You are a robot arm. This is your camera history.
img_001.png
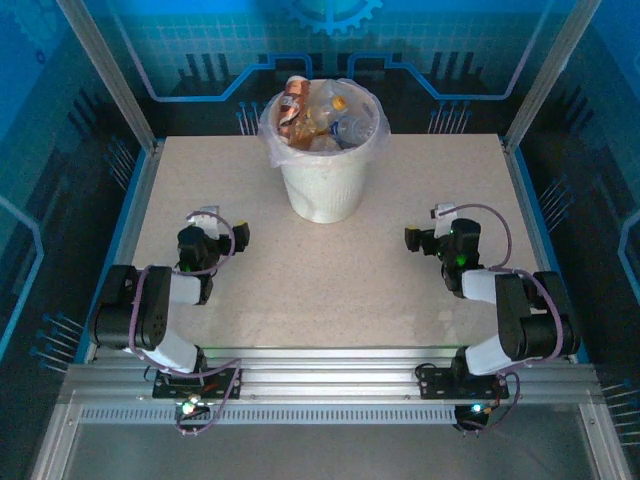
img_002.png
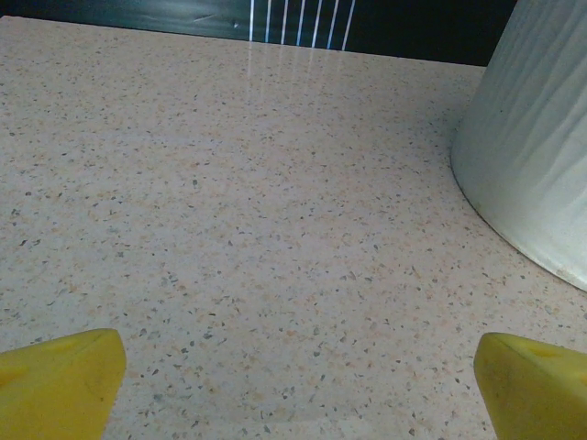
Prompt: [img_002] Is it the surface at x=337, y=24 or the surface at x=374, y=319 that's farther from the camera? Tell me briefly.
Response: The farther one is the surface at x=337, y=24.

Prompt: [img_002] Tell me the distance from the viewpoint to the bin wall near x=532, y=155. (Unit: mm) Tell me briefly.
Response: It's about 213 mm away.

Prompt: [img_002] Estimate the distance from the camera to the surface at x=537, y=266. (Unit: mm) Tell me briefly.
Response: It's 232 mm away.

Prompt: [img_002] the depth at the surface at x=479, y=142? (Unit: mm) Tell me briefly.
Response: 254 mm or so.

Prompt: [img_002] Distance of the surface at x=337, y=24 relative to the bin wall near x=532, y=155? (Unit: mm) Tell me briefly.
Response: Somewhere around 283 mm.

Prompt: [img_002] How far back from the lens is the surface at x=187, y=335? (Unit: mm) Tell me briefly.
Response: It's about 170 mm away.

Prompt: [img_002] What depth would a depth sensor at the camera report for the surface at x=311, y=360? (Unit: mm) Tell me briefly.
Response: I'd estimate 170 mm.

